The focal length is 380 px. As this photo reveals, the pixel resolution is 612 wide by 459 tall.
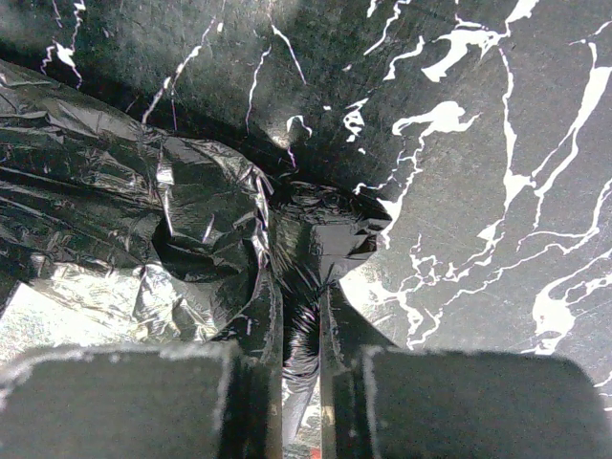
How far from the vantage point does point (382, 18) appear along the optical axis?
97 mm

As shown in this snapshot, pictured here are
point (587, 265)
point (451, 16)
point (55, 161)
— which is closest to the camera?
point (451, 16)

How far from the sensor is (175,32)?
104mm

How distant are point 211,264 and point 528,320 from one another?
0.134 m

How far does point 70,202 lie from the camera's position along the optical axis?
0.396 feet

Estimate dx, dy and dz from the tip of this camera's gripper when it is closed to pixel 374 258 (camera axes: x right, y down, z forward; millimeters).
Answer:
(27, -10, -2)

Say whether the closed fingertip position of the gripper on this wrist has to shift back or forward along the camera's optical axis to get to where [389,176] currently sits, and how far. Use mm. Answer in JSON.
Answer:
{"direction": "back", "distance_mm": 25}

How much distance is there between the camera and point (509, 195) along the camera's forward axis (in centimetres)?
12.4

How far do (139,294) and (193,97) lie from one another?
0.244ft

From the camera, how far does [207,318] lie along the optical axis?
15.3 cm

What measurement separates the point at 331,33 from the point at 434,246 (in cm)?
8.2

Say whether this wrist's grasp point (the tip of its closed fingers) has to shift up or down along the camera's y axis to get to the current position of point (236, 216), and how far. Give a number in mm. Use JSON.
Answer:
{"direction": "up", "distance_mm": 25}

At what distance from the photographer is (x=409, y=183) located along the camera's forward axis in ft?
0.410

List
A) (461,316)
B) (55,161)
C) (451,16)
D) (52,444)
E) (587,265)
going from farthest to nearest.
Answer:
(461,316)
(587,265)
(55,161)
(451,16)
(52,444)

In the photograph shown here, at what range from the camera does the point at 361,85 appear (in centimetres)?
10.7

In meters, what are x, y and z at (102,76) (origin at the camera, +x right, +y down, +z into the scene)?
(-0.063, -0.048, 0.113)

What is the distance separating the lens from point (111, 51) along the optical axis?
109 millimetres

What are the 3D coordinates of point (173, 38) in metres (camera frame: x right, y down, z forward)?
(-0.038, -0.055, 0.105)

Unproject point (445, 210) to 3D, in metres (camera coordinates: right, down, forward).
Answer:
(0.047, -0.008, 0.130)

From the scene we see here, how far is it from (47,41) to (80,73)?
0.011 m

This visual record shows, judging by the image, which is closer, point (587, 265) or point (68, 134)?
point (68, 134)

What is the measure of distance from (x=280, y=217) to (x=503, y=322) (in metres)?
0.111

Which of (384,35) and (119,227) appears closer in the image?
(384,35)

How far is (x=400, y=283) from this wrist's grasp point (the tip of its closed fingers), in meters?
0.039

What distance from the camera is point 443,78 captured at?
0.341 ft

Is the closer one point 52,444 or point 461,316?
point 52,444

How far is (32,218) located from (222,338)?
8.6 cm
